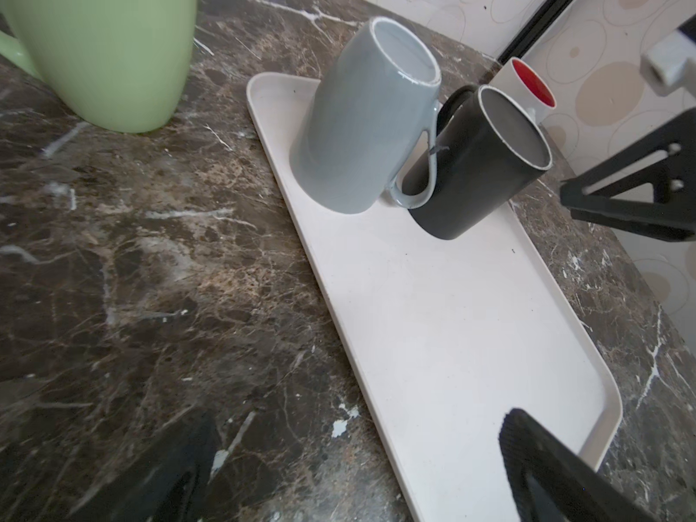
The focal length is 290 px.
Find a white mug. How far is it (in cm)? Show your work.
Position in the image: (516, 80)
Endpoints: (501, 68), (551, 110)
Apparent span = √((551 - 501)² + (110 - 68)²) = 65 px
Real span ≈ 8.0 cm
Depth = focal length · real span / apparent span = 290 · 8.0 / 65 = 35.7 cm
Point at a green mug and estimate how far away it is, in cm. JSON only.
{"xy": [110, 51], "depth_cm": 13.5}
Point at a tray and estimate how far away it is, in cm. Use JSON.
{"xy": [463, 336], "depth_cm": 24.2}
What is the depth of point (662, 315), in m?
0.473
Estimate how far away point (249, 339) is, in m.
0.166
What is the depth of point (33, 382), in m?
0.120
